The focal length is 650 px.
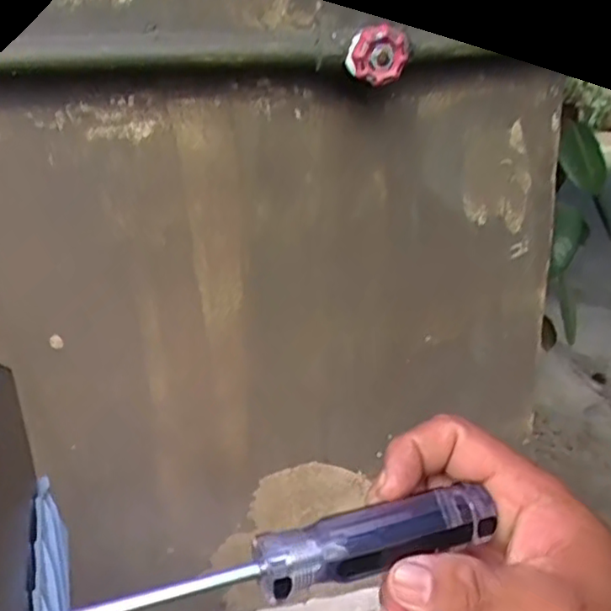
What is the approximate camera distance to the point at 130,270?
665 mm

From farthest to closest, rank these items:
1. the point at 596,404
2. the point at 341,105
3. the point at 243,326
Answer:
the point at 596,404, the point at 243,326, the point at 341,105

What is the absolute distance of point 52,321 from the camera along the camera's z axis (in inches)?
26.23

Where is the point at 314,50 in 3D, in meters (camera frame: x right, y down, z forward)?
(0.008, -0.233, 0.596)

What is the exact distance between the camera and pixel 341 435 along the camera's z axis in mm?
804

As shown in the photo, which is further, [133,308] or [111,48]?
[133,308]

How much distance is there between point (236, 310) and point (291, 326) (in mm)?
69

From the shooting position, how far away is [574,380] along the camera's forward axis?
2.141 meters

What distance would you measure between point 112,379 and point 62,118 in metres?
0.278

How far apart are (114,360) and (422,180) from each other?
1.265ft

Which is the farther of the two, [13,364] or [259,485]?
[259,485]

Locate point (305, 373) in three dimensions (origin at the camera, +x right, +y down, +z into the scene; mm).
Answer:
(0, 79, 762)

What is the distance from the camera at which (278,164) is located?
0.656 m

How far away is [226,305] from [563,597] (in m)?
0.506

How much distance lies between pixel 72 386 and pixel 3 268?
146 mm

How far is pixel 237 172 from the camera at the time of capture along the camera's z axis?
650mm

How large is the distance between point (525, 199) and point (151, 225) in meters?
0.419

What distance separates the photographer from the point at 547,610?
241mm

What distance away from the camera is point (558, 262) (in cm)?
147.2

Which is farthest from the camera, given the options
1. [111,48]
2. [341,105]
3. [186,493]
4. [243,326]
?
[186,493]

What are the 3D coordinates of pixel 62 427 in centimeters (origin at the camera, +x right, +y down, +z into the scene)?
(-26.7, 13.4, 71.8)

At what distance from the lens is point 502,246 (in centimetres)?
75.6
